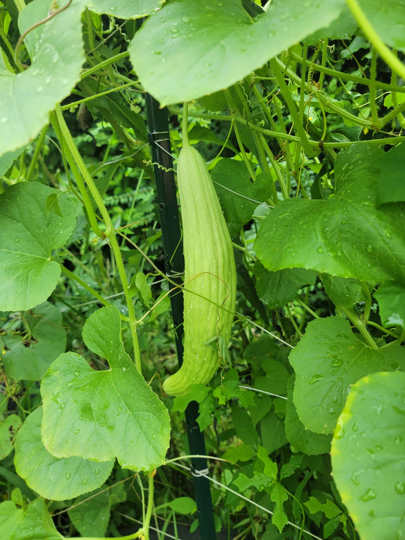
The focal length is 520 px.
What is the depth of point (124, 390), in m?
0.595
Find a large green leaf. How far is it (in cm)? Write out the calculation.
Pixel: (102, 403)
Edge pixels: (85, 323), (130, 467)
Size in pixels = sqrt((130 - 85)^2 + (467 - 323)^2) = 151 px
Real size ≈ 17.4 cm
Distance = focal length * real size / size in pixels = 520 * 17.4 / 151 = 59.9 cm
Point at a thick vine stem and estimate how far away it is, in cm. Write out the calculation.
Pixel: (107, 232)
Edge pixels: (60, 107), (140, 372)
Size in pixels = sqrt((140 - 60)^2 + (372 - 107)^2) = 277 px
Real size ≈ 34.0 cm
Distance = focal length * real size / size in pixels = 520 * 34.0 / 277 = 63.8 cm
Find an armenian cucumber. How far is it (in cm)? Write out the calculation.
Pixel: (202, 272)
Edge pixels: (184, 136), (202, 383)
Size in pixels = sqrt((202 - 184)^2 + (383 - 136)^2) = 248 px
Real size ≈ 31.0 cm
Distance = focal length * real size / size in pixels = 520 * 31.0 / 248 = 65.0 cm
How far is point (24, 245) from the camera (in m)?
0.679
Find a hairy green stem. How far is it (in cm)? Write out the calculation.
Pixel: (127, 300)
Edge pixels: (113, 234), (141, 372)
Size in pixels = sqrt((141 - 113)^2 + (372 - 234)^2) = 141 px
Real size ≈ 17.8 cm
Distance = focal length * real size / size in pixels = 520 * 17.8 / 141 = 65.6 cm
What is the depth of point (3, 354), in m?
0.876
